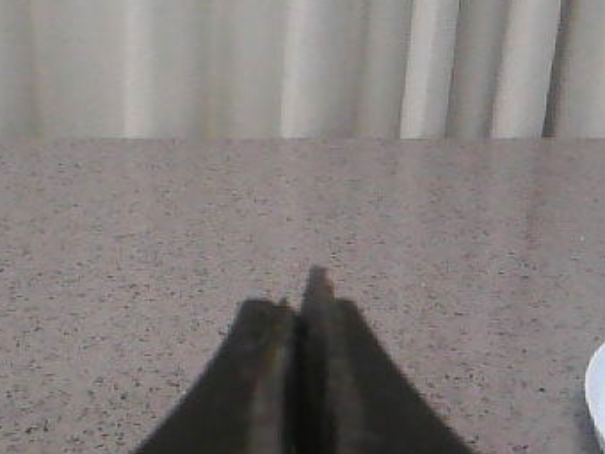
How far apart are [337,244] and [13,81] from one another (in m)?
0.325

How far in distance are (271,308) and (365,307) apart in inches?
15.16

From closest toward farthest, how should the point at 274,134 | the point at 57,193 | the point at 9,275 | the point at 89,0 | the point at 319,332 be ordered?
the point at 319,332 → the point at 9,275 → the point at 57,193 → the point at 89,0 → the point at 274,134

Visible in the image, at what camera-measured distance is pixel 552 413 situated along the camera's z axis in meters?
0.416

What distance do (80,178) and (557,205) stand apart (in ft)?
1.155

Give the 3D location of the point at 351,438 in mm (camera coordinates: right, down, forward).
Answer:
(4, 19, 81)

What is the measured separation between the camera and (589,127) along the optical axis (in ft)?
2.658

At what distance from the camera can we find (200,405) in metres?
0.088

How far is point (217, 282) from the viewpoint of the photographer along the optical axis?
51.4 cm

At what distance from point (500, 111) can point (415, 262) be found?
11.33 inches

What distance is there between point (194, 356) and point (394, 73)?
0.392 metres

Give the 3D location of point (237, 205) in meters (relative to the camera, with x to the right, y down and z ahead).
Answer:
(-0.046, -0.015, 0.615)

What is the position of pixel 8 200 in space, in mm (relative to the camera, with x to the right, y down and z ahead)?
(-202, -19, 602)

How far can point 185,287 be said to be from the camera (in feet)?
1.660

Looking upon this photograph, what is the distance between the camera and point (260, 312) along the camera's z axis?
11.2 centimetres

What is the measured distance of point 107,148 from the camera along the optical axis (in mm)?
704

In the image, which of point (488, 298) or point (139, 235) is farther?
point (139, 235)

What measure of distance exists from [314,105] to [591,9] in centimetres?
26.4

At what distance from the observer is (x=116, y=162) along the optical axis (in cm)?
67.7

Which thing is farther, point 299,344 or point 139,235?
point 139,235

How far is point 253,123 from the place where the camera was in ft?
2.475

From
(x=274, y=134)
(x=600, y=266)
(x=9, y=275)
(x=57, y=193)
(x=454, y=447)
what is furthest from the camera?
(x=274, y=134)
